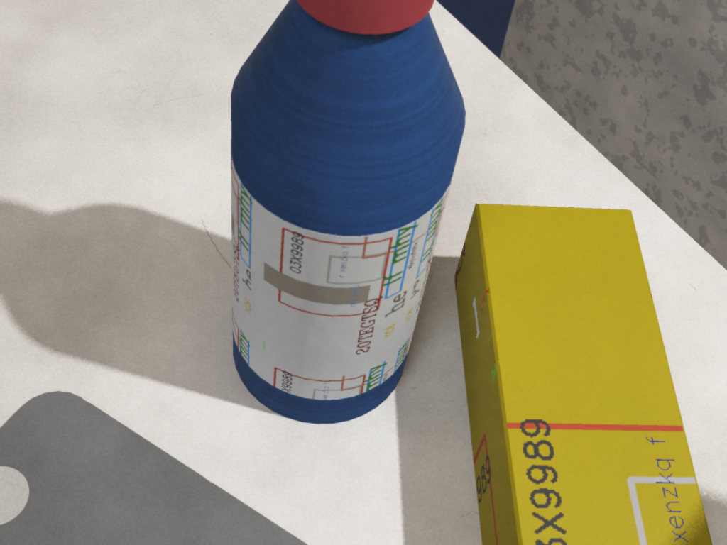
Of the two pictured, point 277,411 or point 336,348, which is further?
point 277,411

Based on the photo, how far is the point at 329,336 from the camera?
267mm

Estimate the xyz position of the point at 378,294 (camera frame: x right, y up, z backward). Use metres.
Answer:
(0.004, -0.005, -0.256)

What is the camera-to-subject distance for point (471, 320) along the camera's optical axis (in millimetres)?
313

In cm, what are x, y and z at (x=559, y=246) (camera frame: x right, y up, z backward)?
(5.8, 0.8, -30.4)

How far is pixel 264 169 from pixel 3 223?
15.0 cm

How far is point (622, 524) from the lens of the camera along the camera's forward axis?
253 mm

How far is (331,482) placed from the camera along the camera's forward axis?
29.5 centimetres

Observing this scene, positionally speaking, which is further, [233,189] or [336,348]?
[336,348]

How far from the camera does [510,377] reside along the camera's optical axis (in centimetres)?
27.5

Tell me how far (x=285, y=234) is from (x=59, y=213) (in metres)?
0.136

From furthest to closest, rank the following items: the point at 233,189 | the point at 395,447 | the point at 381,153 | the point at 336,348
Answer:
1. the point at 395,447
2. the point at 336,348
3. the point at 233,189
4. the point at 381,153

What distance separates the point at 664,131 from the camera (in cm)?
63.8

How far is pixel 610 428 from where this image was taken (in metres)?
0.269

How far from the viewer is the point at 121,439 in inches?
11.67

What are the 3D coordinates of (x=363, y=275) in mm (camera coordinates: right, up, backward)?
(0, -1, -247)

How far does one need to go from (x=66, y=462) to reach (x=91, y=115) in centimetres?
13.8

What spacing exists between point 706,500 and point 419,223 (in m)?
0.135

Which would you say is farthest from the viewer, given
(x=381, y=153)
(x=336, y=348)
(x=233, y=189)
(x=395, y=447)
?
(x=395, y=447)

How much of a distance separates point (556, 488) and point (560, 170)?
0.155 meters

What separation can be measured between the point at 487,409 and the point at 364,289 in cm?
6.0

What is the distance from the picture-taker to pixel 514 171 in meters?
0.376

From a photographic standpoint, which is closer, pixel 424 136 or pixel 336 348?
pixel 424 136
